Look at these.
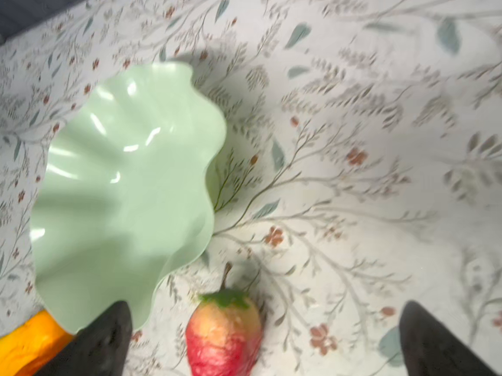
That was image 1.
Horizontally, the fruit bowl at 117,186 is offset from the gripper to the left.
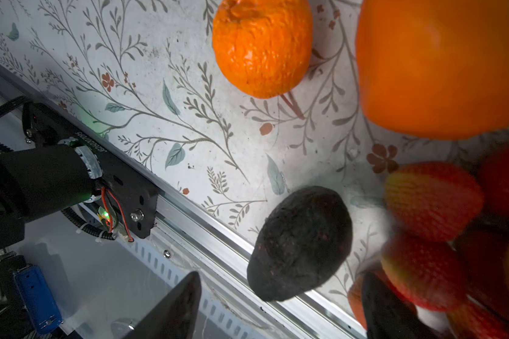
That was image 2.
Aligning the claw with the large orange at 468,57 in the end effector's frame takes 4.5cm right and 8.7cm up.
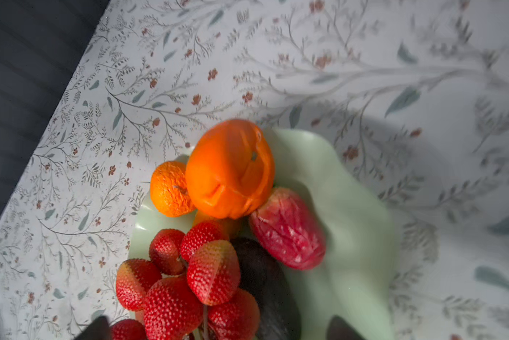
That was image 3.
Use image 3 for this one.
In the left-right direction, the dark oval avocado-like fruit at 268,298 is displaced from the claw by 4.0cm right.
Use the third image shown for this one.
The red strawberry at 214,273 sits 5.9cm from the gripper's fingertips.
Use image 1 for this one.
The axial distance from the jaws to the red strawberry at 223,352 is 5.0cm.
